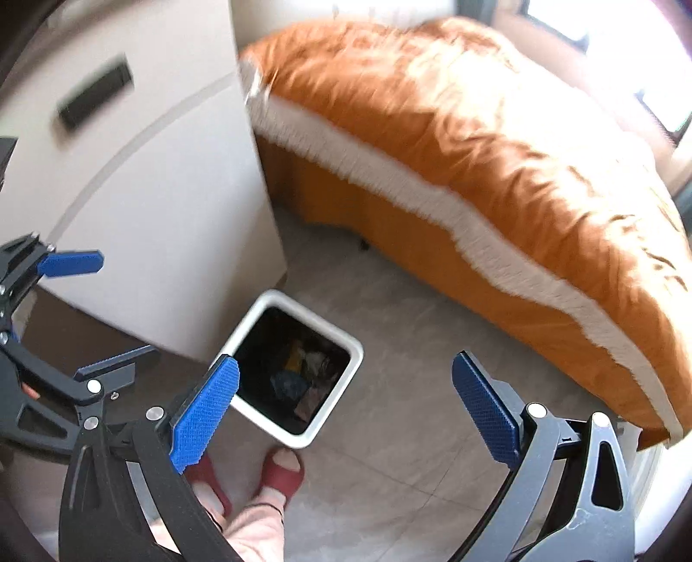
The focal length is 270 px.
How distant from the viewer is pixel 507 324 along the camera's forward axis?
1.956 ft

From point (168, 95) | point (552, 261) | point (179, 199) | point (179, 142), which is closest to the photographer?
point (168, 95)

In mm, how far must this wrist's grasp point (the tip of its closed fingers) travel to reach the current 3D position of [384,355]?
605

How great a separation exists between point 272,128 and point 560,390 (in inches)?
45.61

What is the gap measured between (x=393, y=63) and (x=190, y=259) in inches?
22.77

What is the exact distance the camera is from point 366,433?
0.61m

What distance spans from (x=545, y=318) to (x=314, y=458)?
25.91 inches

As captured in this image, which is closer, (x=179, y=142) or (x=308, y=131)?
(x=179, y=142)

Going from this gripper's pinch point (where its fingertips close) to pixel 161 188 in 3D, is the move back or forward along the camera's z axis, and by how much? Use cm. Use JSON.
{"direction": "forward", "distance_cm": 10.5}

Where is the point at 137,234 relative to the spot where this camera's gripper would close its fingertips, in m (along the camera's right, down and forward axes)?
(-0.242, -0.094, 0.104)

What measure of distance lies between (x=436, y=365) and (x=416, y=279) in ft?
0.89

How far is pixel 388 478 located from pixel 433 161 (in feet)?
2.40

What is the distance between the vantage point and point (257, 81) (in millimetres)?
380

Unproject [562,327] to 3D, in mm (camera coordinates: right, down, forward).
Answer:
(480, 95, 438)

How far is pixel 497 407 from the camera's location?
0.227ft

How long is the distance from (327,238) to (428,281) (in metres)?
0.36

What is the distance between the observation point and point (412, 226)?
53.5cm

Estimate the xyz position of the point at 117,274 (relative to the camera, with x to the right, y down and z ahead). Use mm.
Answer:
(-269, -12, 226)

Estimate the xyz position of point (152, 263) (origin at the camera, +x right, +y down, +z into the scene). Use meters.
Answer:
(-0.251, -0.026, 0.276)

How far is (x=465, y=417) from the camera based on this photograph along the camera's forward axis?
0.63 metres

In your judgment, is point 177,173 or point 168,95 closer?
point 168,95

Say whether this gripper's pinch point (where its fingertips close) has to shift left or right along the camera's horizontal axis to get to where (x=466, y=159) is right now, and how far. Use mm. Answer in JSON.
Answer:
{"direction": "right", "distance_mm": 183}

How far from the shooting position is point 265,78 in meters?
0.39

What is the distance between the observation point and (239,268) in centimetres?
48.8

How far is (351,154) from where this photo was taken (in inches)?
16.87

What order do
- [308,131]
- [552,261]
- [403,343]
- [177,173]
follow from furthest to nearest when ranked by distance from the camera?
[403,343] → [308,131] → [552,261] → [177,173]

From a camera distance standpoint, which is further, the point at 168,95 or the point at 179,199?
the point at 179,199
